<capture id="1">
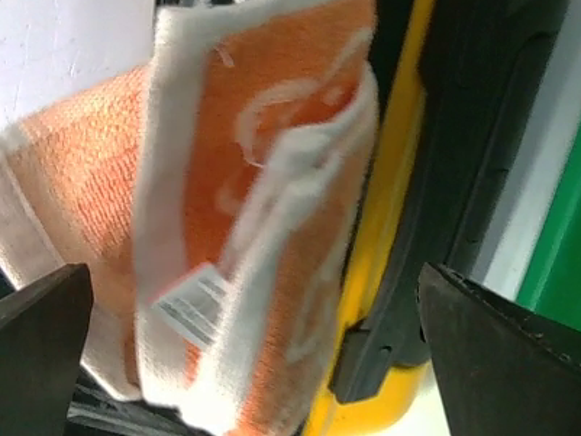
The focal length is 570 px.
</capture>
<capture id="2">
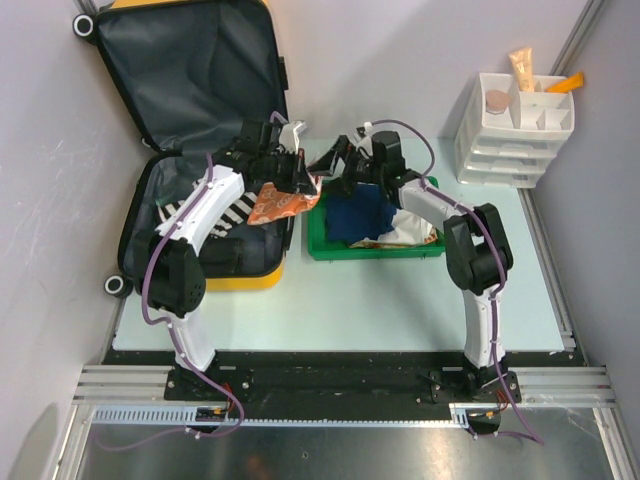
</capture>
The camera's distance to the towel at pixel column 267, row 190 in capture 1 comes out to 12.0 centimetres.
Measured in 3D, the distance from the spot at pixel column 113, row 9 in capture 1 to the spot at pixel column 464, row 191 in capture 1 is 47.5 centimetres.
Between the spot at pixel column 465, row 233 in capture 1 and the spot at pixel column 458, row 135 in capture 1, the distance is 7.1 centimetres.
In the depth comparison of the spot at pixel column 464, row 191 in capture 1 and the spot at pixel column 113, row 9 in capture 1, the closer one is the spot at pixel column 464, row 191 in capture 1.
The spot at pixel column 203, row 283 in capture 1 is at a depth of 12.2 centimetres.
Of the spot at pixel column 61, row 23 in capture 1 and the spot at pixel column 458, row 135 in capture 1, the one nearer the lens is the spot at pixel column 458, row 135 in capture 1.
